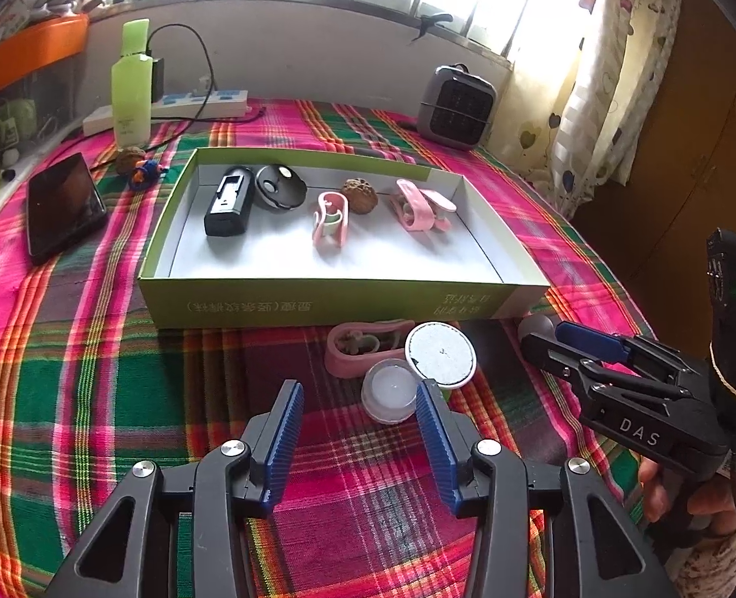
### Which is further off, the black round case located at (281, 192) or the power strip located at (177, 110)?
Of the black round case located at (281, 192) and the power strip located at (177, 110), the more distant from the viewpoint is the power strip.

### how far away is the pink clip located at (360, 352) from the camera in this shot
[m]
The pink clip located at (360, 352) is at a depth of 0.147 metres.

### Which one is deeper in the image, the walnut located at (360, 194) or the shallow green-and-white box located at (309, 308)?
In this photo, of the shallow green-and-white box located at (309, 308) and the walnut located at (360, 194), the more distant one is the walnut.

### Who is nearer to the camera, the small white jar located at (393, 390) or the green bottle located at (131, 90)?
Between the green bottle located at (131, 90) and the small white jar located at (393, 390), the nearer to the camera turns out to be the small white jar.

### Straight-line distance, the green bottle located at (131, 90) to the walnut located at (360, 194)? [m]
The actual distance between the green bottle located at (131, 90) and the walnut located at (360, 194) is close to 0.275 metres.

